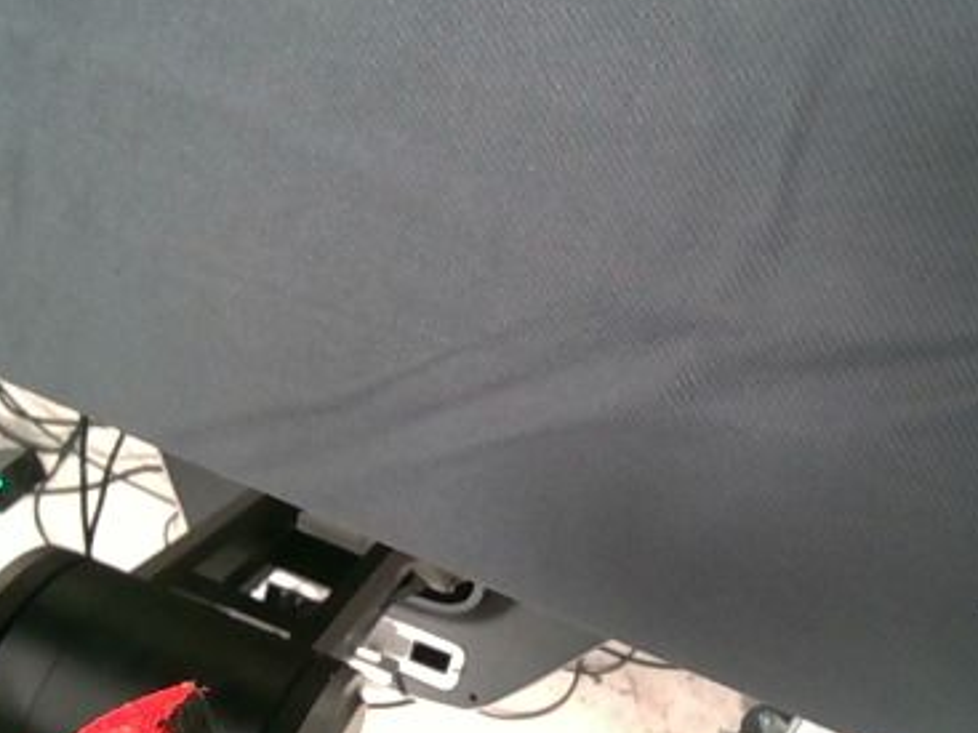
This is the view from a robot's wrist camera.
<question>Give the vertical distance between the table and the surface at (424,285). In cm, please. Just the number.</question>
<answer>0.0</answer>
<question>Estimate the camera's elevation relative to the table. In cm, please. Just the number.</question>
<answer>14.8</answer>
